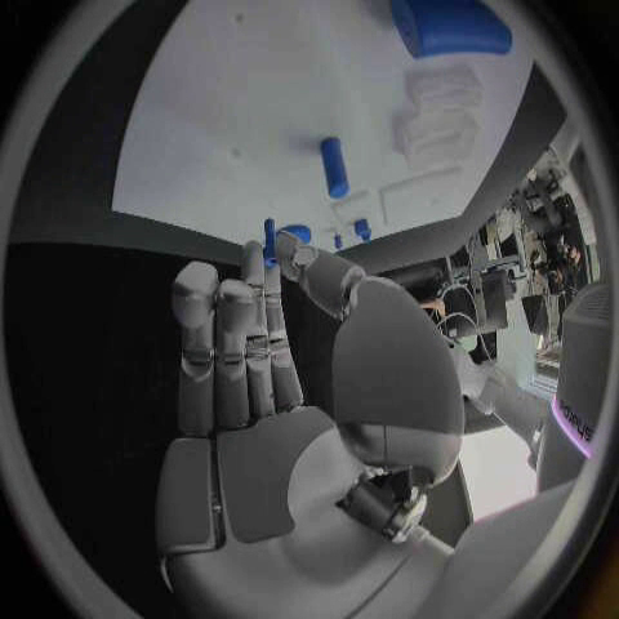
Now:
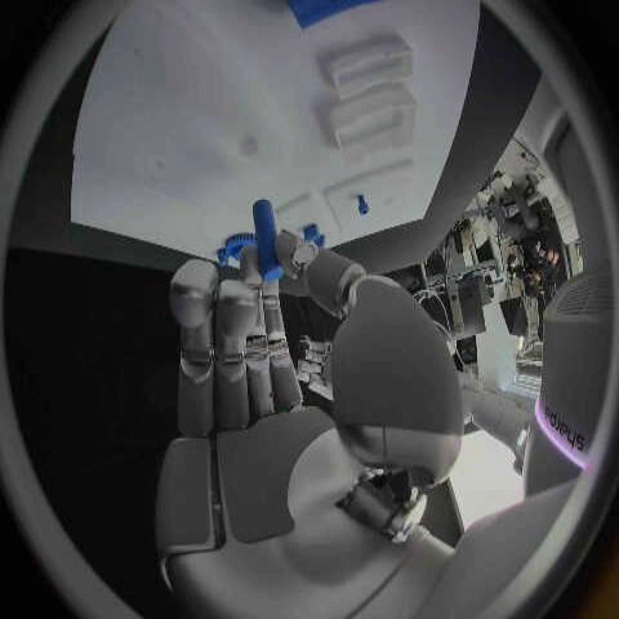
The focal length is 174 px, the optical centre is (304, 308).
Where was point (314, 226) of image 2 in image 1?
[364, 220]
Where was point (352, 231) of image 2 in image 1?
[396, 225]
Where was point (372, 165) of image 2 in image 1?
[427, 171]
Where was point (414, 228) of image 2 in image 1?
[451, 224]
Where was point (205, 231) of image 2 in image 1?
[260, 221]
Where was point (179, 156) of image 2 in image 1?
[255, 145]
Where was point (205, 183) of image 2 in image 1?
[274, 175]
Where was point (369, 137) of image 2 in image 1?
[431, 147]
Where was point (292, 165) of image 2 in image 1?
[360, 165]
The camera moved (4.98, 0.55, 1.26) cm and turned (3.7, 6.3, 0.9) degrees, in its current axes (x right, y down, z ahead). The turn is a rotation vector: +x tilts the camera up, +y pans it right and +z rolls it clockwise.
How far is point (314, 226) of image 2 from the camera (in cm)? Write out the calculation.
Same point in image 1: (364, 220)
Lens distortion: too large to triangulate
Depth by eye ≈ 24.4 cm
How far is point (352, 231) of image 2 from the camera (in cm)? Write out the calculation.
Same point in image 1: (396, 225)
Lens distortion: too large to triangulate
Depth by eye ≈ 29.9 cm
